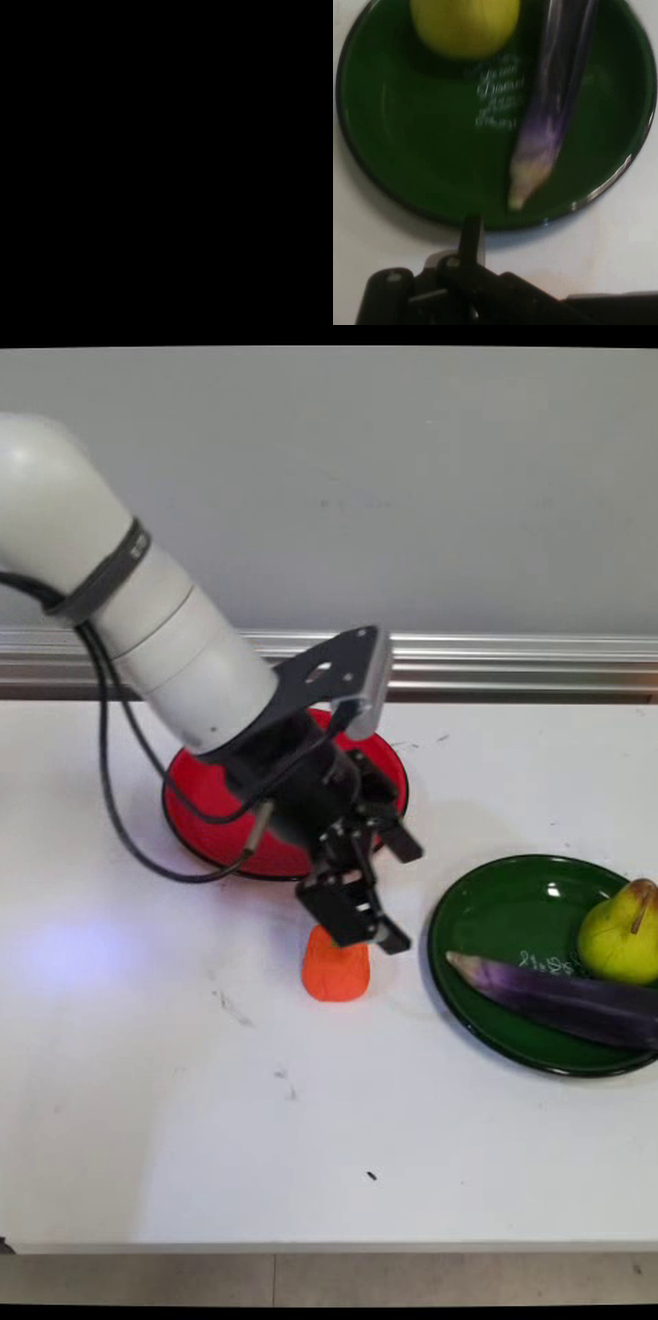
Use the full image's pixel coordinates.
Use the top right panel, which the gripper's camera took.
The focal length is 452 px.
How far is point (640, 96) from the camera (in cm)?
31.7
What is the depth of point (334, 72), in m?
0.36
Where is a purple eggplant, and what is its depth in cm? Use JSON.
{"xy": [557, 93], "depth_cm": 31.2}
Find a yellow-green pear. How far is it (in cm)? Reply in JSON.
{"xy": [465, 7], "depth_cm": 30.4}
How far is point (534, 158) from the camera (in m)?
0.30
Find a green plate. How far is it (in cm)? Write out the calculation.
Location: (407, 137)
Edge pixels: (337, 103), (656, 94)
Apparent size = sqrt((656 - 337)^2 + (103 - 94)^2) = 319 px
Real size: about 21.9 cm
Distance from the camera = focal length * real size / apparent size = 452 * 21.9 / 319 = 31.0 cm
